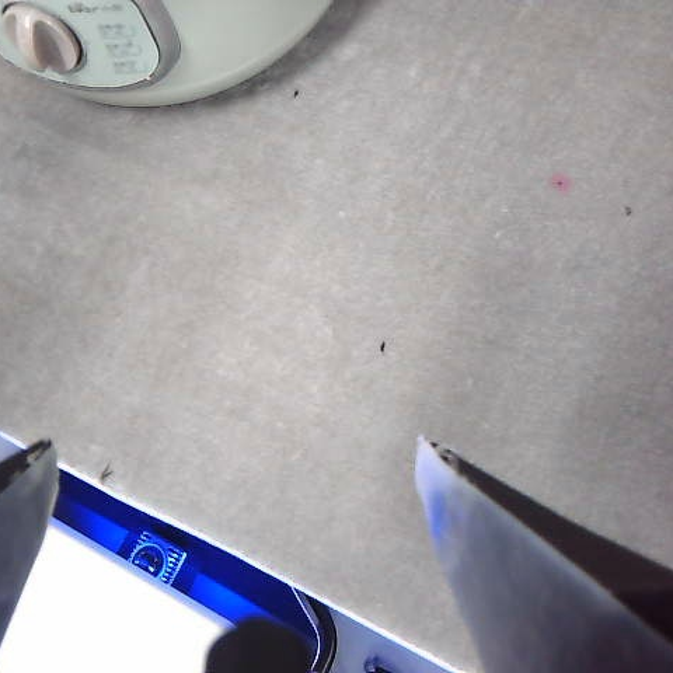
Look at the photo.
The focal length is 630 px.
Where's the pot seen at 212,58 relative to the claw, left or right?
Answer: Pretty sure it's left.
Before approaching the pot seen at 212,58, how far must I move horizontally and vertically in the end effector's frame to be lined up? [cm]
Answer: Move the gripper 1.9 cm left and 8.7 cm up.
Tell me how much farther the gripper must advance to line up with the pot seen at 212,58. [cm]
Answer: 25.0 cm or so.
